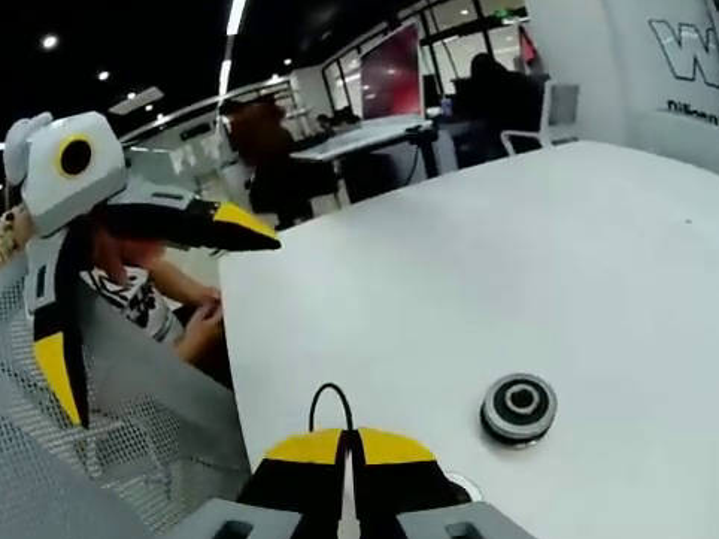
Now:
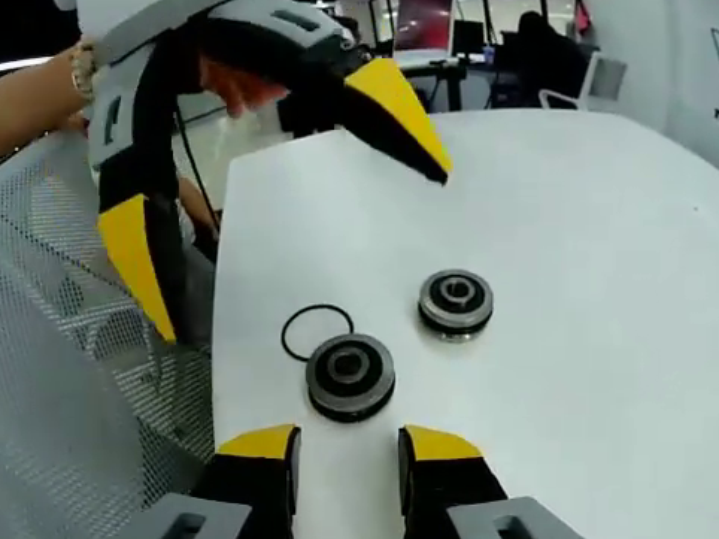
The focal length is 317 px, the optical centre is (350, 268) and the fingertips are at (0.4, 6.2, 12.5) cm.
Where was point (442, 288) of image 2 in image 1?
[506, 399]
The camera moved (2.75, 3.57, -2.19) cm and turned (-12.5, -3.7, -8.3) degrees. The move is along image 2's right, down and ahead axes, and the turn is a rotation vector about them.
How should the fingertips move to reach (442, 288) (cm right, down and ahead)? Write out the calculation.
Match in image 1: (506, 399)
Lens distortion: too large to triangulate
Depth ≈ 16.7 cm
Right of the camera ≈ 5.0 cm
Down from the camera ≈ 1.1 cm
From the fingertips = (right, down, depth) − fingertips = (5.0, 1.1, 16.7) − (0.4, 6.2, 12.5) = (4.6, -5.1, 4.2) cm
If I closed now, would that point be between the fingertips? no
